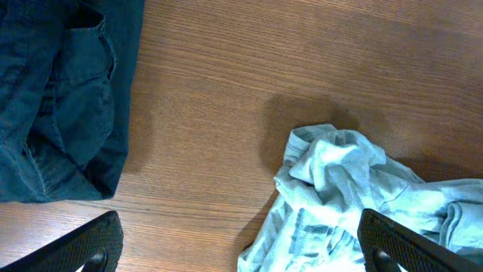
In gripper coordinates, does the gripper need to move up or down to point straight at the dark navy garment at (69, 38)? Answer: Up.
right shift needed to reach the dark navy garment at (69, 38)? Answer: Nope.
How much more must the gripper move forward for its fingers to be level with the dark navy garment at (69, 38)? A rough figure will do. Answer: ~0.13 metres.
